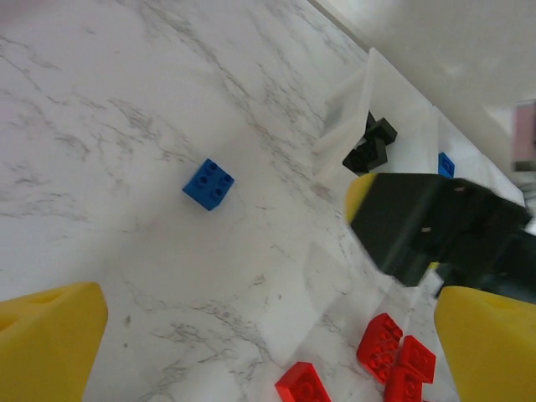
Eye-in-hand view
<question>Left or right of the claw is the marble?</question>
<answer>Left, no doubt.</answer>
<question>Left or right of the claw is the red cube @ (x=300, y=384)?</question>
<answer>Right, no doubt.</answer>
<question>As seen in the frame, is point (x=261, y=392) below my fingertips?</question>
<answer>Yes.</answer>
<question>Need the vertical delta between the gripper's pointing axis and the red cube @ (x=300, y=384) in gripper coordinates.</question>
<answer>Moving 0.192 m down aligns it.</answer>
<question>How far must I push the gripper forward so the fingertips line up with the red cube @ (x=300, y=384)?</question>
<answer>The red cube @ (x=300, y=384): 0.090 m.</answer>
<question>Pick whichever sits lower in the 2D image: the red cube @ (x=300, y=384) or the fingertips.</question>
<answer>In the 2D image, the red cube @ (x=300, y=384) appears lower than the fingertips.</answer>
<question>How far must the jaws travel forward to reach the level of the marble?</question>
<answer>Still 0.222 m.</answer>
